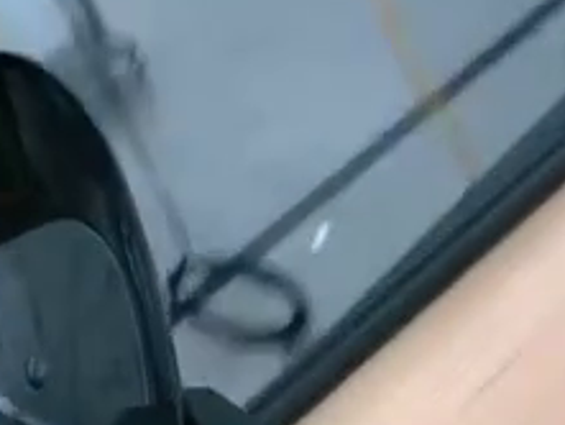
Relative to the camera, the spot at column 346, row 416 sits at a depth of 18.6 in.
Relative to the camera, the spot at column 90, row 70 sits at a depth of 112.2 in.
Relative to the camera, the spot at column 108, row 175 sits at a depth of 5.0 in.
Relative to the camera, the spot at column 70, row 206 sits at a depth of 5.1 in.
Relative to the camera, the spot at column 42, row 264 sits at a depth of 5.2 in.
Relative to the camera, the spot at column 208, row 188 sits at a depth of 91.7 in.
